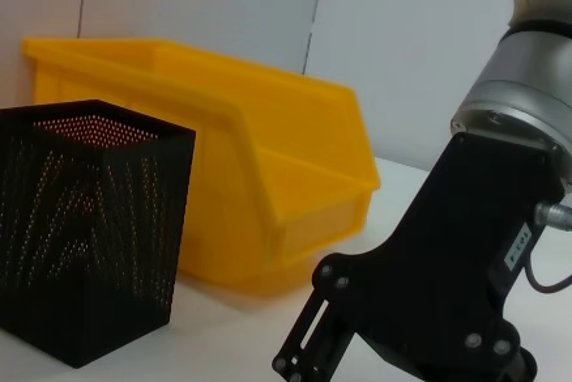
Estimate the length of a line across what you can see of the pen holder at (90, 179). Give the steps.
Actual size: about 14.4 cm
Edge pixels: (76, 367), (95, 100)
Apparent size = sqrt((95 - 76)^2 + (367 - 100)^2) = 268 px
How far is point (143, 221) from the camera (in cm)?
38.9
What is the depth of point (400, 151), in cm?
91.1
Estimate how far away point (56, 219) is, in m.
0.369
